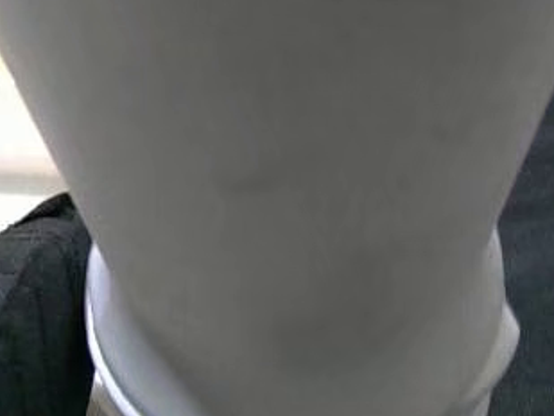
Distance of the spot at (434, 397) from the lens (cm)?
7.2

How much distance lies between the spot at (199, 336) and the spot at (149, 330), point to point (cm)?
0.8

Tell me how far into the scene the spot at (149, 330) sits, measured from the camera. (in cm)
7.0

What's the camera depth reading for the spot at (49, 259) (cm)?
8.0

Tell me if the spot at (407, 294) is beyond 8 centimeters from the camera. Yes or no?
No

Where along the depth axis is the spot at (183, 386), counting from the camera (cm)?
7.2

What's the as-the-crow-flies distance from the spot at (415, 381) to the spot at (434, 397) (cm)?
0.3

